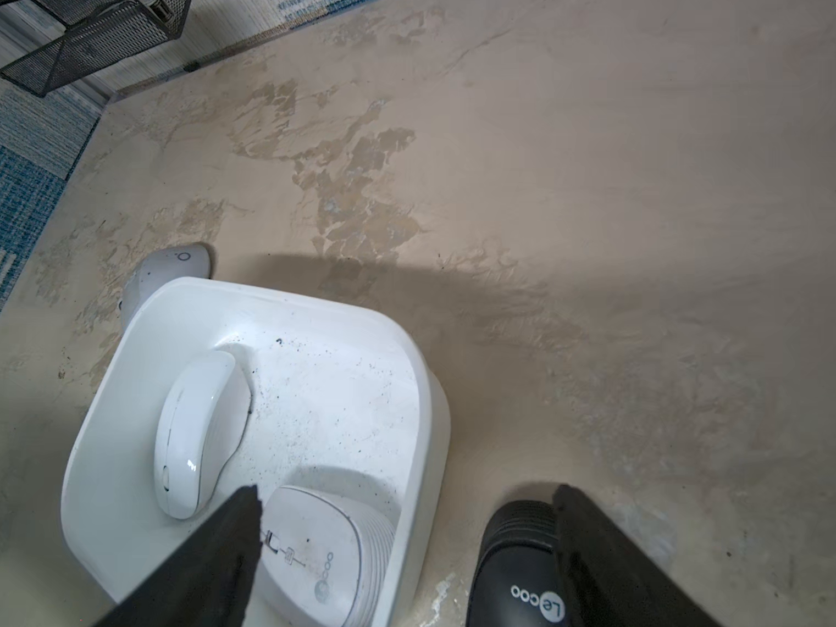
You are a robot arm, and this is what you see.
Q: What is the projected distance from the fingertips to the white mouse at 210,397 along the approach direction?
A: Something like 145 mm.
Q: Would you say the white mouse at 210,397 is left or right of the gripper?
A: My answer: left.
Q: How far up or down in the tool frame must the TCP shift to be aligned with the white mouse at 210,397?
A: It's 87 mm down in the gripper's frame.
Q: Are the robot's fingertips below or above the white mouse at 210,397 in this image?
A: The robot's fingertips appear below the white mouse at 210,397 in the image.
